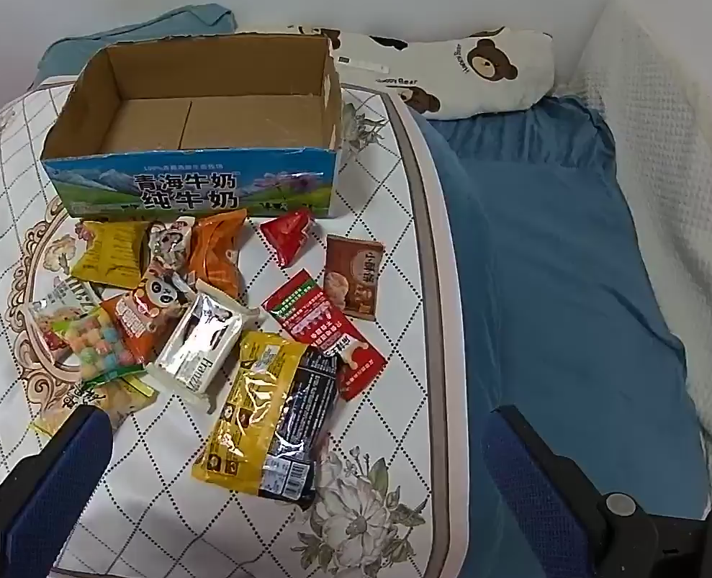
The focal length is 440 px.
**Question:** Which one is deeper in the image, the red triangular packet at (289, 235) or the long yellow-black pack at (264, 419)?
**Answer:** The red triangular packet.

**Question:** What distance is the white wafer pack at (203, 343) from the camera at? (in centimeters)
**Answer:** ~45.0 centimeters.

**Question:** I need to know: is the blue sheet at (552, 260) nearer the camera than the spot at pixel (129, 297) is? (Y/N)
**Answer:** N.

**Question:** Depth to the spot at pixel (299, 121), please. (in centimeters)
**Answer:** ~64.1 centimeters.

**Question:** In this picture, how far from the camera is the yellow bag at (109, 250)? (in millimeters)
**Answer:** ~465 millimeters.

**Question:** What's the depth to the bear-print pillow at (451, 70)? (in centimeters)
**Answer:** ~125.9 centimeters.

